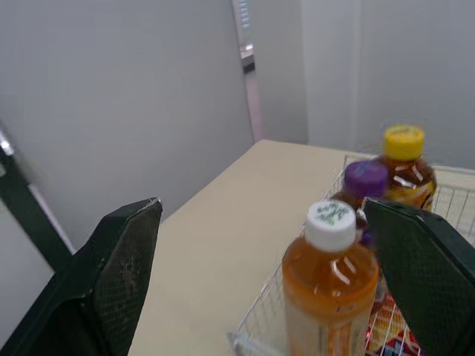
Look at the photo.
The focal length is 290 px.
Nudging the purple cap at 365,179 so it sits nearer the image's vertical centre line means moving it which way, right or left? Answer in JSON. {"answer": "left"}
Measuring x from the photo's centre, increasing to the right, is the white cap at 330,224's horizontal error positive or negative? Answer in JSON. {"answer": "positive"}
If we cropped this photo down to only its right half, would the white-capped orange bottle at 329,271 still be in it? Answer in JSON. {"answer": "yes"}
